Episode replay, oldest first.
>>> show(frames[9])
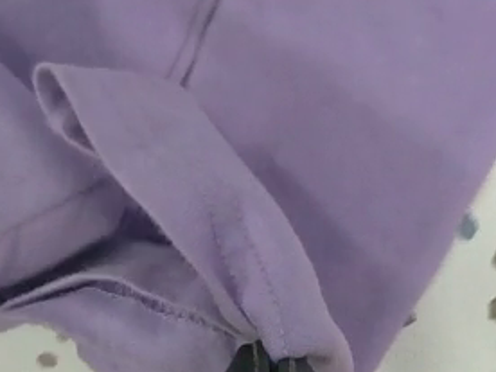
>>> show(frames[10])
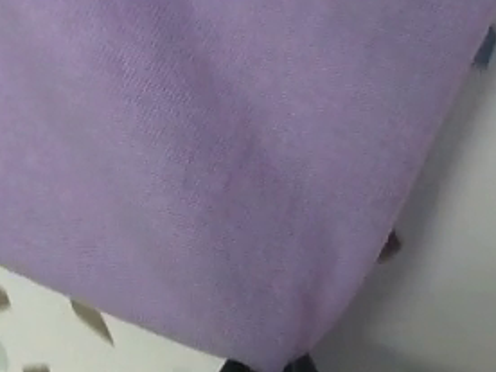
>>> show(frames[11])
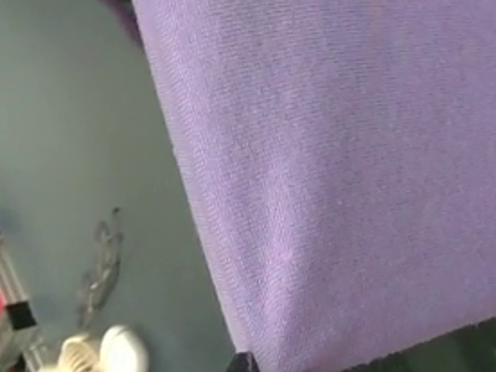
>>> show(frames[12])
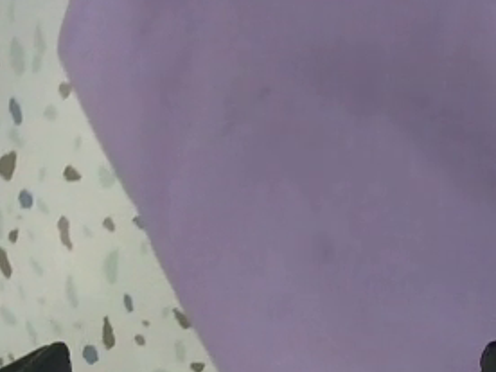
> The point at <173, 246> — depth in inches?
Roughly 13.2 inches
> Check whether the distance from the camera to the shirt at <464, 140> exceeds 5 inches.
Yes
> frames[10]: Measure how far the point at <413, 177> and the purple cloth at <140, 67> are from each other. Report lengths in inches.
Roughly 2.1 inches
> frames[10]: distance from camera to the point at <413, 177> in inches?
Roughly 4.9 inches
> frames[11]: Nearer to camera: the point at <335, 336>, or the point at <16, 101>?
The point at <335, 336>
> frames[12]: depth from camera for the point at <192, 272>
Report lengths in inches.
Roughly 12.9 inches
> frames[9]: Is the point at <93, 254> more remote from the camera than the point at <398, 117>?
No
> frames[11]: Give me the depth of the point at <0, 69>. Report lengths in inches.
Roughly 27.2 inches
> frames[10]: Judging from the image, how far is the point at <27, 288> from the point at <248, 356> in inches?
Roughly 2.8 inches
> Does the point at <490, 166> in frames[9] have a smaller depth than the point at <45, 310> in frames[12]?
Yes
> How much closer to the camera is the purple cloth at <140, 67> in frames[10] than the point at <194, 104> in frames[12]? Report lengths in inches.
7.1 inches
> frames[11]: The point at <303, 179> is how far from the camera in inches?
Roughly 5.2 inches
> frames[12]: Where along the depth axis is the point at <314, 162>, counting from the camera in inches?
Roughly 10.9 inches
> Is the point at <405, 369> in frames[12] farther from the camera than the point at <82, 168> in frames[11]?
No
